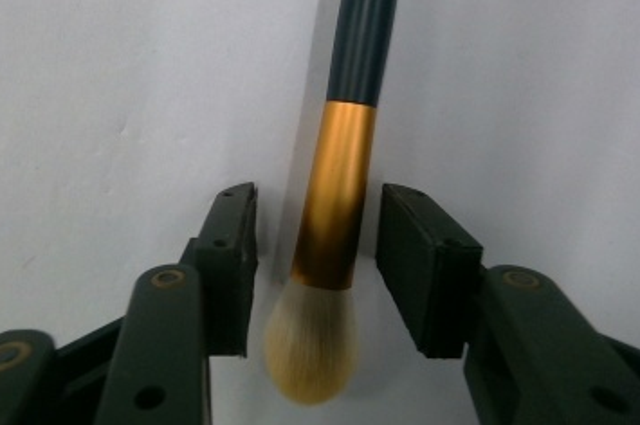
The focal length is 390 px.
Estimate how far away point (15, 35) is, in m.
0.101
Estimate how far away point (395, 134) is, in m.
0.106
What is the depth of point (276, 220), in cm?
11.1
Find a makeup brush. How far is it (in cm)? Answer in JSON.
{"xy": [309, 344], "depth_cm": 10.4}
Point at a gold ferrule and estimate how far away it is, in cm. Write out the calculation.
Position in the image: (330, 220)
Edges: (319, 288), (351, 103)
Size in the image = √((351 − 319)² + (288 − 103)²) = 188 px
True size ≈ 4.7 cm
Depth = focal length × true size / size in the image = 390 × 4.7 / 188 = 9.8 cm
